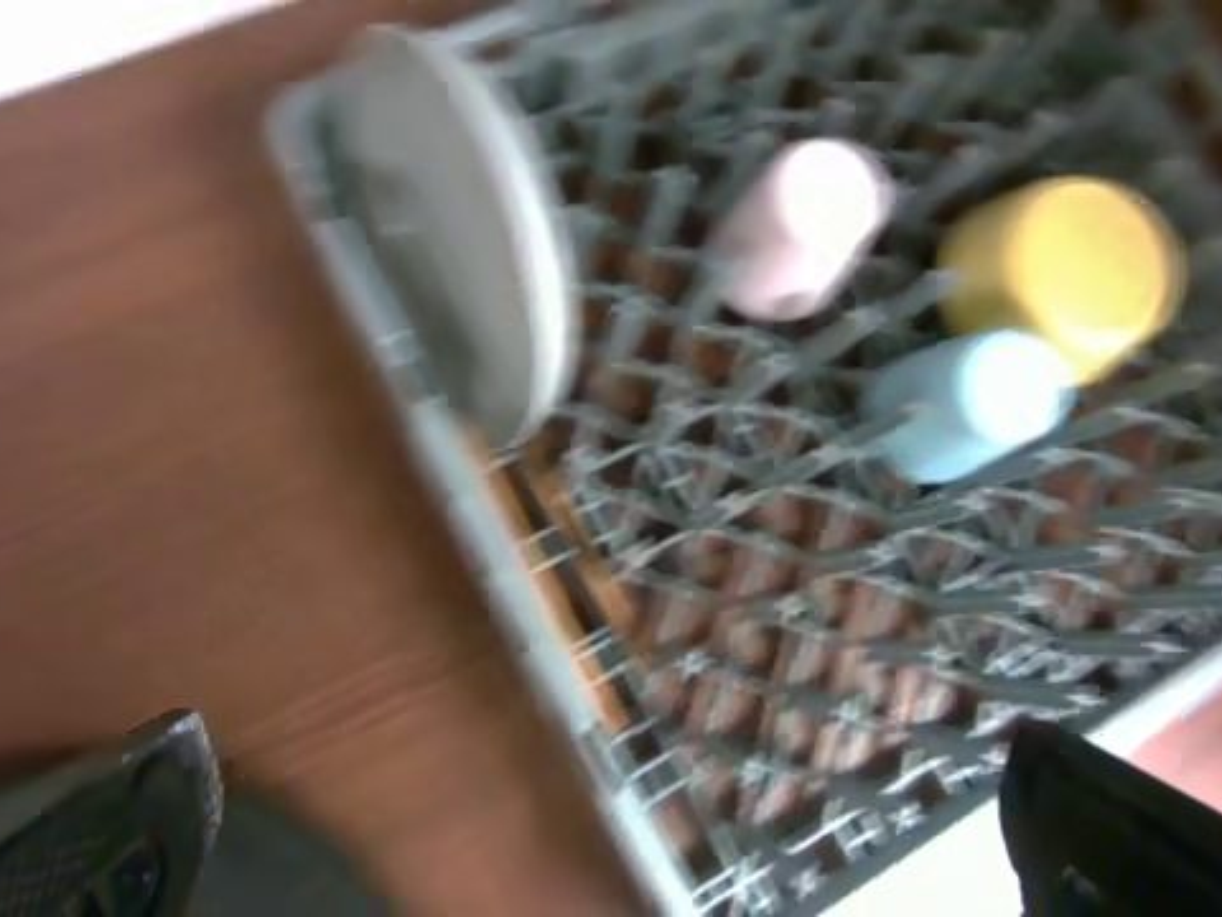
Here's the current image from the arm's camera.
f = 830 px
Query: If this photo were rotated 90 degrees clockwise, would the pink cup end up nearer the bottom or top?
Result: bottom
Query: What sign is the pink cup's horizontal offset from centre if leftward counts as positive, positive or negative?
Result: negative
